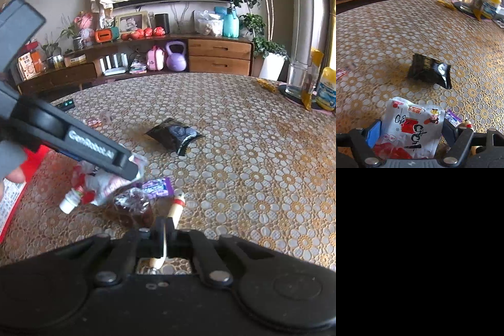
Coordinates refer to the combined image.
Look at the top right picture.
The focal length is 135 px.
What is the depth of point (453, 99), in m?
0.22
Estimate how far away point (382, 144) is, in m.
0.13
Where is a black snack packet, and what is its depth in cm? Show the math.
Location: (430, 72)
Opposite edges: (411, 65), (450, 76)
Size in pixels = sqrt((450 - 411)**2 + (76 - 65)**2) = 41 px
Real size ~ 6.8 cm
Depth = focal length * real size / size in pixels = 135 * 6.8 / 41 = 22.4 cm
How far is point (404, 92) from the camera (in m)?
0.22
